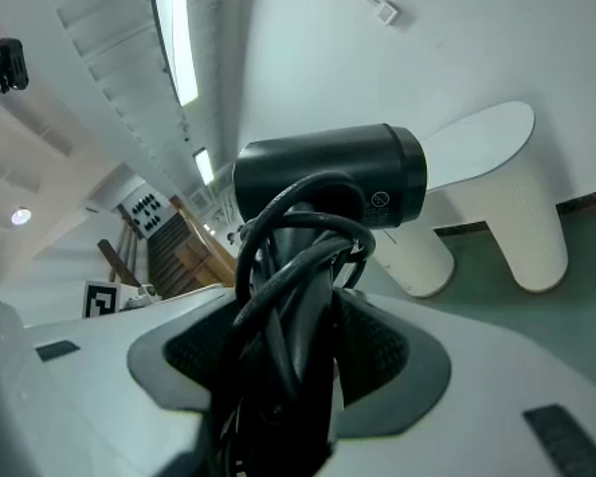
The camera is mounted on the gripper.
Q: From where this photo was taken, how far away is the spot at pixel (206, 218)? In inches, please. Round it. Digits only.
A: 197
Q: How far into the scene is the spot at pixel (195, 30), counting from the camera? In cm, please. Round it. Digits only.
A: 100
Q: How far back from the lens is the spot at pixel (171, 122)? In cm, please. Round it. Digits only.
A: 184
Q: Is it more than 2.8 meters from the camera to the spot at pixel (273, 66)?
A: No
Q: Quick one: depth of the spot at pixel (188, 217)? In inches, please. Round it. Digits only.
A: 117
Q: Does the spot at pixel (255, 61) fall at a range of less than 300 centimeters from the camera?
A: Yes
